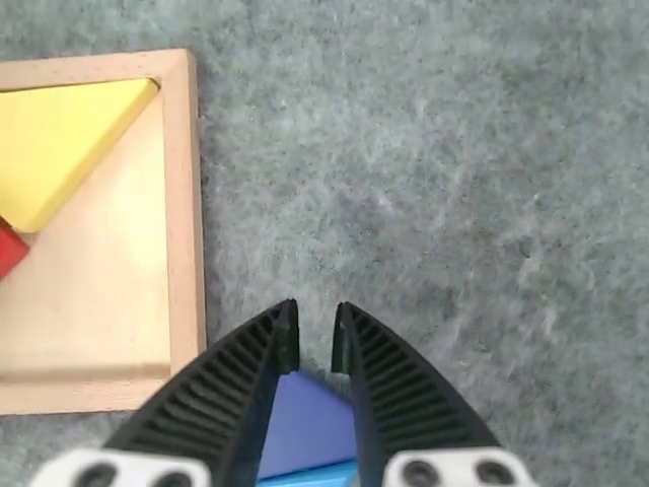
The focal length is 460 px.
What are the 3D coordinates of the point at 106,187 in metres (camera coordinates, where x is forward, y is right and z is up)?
(0.167, -0.077, 0.018)

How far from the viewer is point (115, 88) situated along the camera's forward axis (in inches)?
6.34

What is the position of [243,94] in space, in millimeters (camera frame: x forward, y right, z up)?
(169, -28, 52)

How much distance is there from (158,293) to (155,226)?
2.4 cm

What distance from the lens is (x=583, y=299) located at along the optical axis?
0.518 ft

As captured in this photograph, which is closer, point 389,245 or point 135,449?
point 135,449

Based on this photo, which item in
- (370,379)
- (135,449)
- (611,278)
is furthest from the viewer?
(611,278)

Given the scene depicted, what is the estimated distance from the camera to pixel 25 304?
0.166 meters

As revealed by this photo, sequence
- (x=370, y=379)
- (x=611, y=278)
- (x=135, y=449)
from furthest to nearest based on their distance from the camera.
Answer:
(x=611, y=278)
(x=370, y=379)
(x=135, y=449)

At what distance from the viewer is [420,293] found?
161 mm

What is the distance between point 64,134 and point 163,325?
0.246 feet

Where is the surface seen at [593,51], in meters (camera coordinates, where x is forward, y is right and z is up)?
(0.163, 0.097, 0.066)

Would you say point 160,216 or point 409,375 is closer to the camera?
point 409,375

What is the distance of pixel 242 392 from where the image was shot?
0.095m

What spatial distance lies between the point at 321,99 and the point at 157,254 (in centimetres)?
8.1

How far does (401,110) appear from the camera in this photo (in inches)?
6.52

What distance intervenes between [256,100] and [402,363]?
10.9 cm

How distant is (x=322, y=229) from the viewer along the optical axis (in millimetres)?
165

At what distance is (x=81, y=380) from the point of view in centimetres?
15.7

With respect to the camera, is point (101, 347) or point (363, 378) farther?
point (101, 347)

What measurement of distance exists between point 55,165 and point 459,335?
0.152m

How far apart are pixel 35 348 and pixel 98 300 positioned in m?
0.028

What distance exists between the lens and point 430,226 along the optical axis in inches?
6.39
